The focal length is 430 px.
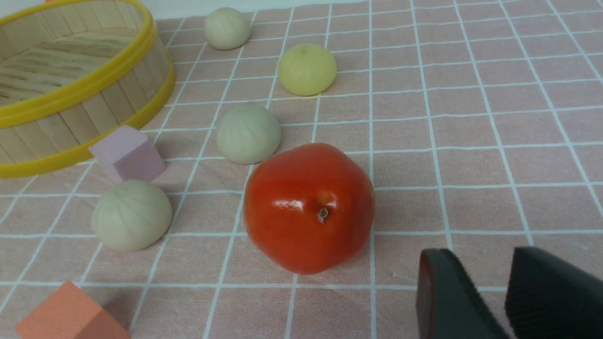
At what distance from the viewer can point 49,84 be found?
1.346 ft

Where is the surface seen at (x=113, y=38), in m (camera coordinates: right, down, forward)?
(-0.213, -0.150, 0.464)

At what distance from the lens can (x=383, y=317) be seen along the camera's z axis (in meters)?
0.240

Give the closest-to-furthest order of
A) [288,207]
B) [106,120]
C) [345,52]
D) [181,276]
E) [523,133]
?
[288,207], [181,276], [523,133], [106,120], [345,52]

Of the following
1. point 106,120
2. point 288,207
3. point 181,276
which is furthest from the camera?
point 106,120

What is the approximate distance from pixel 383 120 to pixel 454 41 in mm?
139

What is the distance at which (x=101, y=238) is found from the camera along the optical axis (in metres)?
0.287

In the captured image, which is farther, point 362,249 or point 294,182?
point 362,249

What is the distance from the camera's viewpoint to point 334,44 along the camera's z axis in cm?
46.4

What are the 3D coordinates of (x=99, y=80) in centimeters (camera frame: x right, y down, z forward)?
(-17.5, -8.0, 35.6)

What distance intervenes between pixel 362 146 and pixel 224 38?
0.756ft

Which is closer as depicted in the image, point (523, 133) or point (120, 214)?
point (120, 214)

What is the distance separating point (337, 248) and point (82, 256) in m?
0.192

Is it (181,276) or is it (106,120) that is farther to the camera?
(106,120)

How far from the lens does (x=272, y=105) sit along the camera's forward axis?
0.401 m

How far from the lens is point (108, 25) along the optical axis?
0.490 metres

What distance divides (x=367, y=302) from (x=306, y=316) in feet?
0.119

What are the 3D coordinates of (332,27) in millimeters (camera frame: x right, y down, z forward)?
(25, -172, 491)

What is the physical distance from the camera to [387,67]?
16.37 inches

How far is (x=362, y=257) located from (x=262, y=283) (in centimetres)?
6.4

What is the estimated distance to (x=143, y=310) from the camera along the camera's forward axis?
26.5 cm

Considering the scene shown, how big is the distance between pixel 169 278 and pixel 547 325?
0.769ft

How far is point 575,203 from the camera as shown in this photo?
0.272 meters
